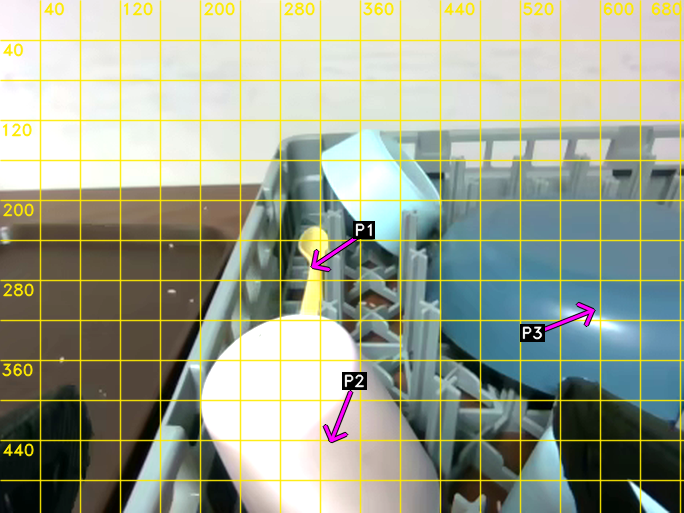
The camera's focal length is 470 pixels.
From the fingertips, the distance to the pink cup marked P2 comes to 5 cm.
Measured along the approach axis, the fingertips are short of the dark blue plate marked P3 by 12 cm.
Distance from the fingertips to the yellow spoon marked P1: 30 cm.
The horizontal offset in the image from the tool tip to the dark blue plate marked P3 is 13 cm right.
